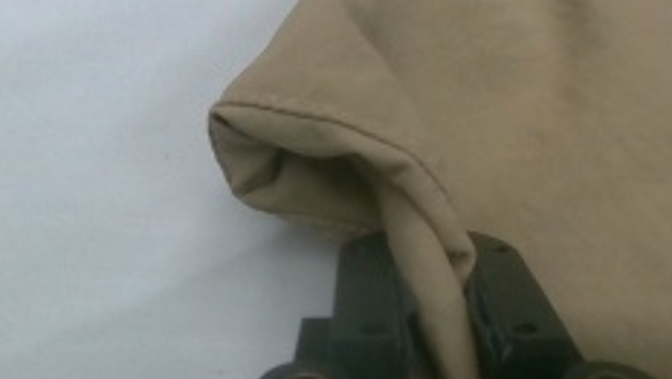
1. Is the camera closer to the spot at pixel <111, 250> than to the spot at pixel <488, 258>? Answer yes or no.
No.
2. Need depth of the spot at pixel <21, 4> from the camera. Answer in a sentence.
It's about 0.176 m away.
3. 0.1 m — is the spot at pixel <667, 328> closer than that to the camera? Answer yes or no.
No.
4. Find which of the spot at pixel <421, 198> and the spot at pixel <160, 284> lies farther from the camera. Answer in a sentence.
The spot at pixel <160, 284>, it's more distant.
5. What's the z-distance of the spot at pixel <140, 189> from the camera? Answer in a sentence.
That's 0.155 m.
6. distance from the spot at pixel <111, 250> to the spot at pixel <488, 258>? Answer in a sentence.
I'd say 0.091 m.
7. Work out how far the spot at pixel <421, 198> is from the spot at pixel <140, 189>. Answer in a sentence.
My estimate is 0.085 m.
